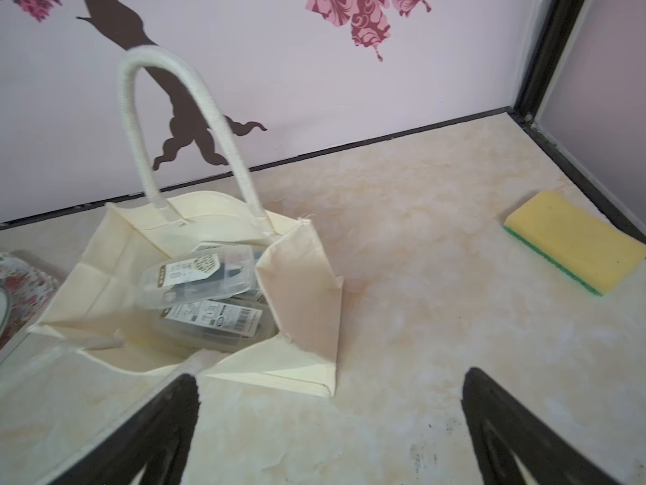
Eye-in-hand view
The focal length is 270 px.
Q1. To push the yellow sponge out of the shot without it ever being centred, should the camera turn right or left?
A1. Left

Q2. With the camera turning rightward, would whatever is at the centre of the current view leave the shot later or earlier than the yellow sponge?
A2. Earlier

